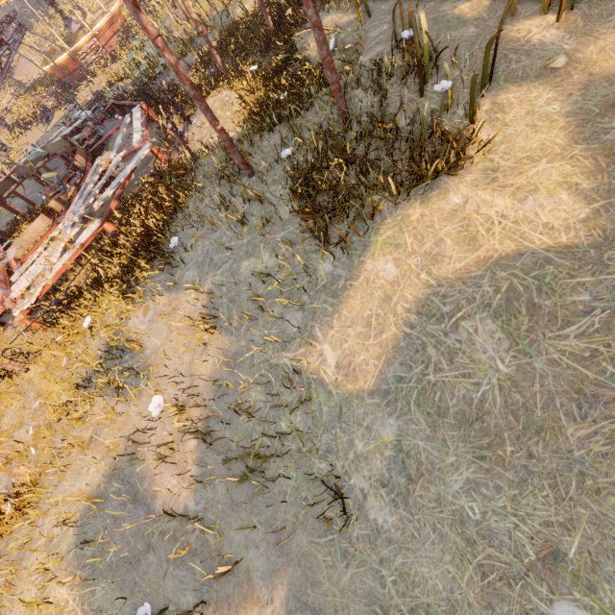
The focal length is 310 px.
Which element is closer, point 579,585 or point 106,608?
point 579,585

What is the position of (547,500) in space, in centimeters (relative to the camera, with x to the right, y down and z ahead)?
(198, 159, 254)

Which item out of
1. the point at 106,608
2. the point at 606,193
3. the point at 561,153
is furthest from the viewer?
the point at 106,608

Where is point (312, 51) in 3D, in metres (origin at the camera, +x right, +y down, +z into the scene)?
(0.15, -7.20, 8.65)

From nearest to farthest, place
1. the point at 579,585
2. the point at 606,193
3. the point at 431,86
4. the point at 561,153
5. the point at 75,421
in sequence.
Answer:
1. the point at 579,585
2. the point at 606,193
3. the point at 561,153
4. the point at 431,86
5. the point at 75,421

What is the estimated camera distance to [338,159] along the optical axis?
462 centimetres

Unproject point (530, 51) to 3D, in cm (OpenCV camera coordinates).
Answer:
(344, -394, 473)

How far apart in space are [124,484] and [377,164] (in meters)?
6.32

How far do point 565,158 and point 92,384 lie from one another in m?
8.47

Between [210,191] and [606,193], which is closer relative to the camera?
[606,193]

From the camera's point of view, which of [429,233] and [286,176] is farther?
[286,176]

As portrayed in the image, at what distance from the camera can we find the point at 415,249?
4023 millimetres

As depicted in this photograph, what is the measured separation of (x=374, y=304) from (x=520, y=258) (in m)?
1.69

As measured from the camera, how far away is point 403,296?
3.85m

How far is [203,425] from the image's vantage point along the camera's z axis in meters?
4.39

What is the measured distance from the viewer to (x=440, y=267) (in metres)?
3.79

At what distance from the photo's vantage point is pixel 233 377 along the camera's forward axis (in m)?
4.70

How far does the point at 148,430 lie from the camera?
5152 millimetres

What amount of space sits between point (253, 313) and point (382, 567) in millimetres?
3448

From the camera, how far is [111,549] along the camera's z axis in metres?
4.26

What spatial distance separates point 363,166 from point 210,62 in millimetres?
12543

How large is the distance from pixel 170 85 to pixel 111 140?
12.5 feet

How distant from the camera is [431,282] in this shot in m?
3.77
